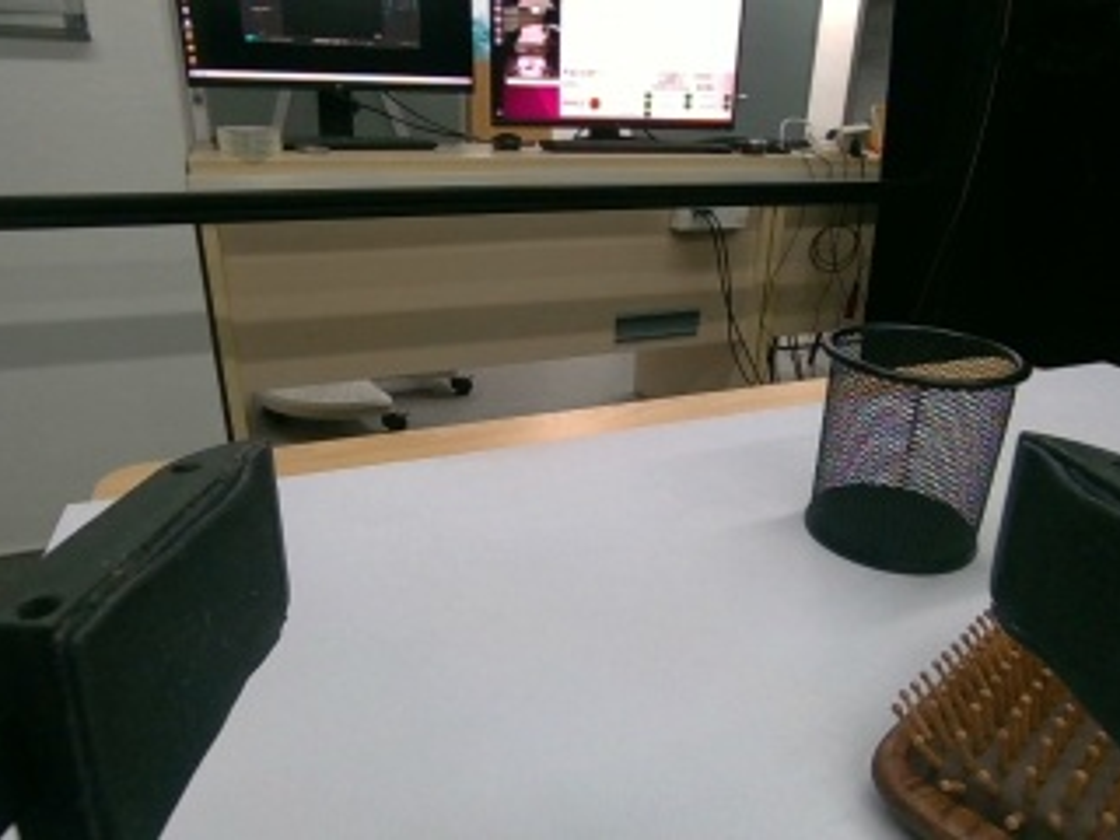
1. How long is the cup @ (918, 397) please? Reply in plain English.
Around 0.126 meters, longest side.
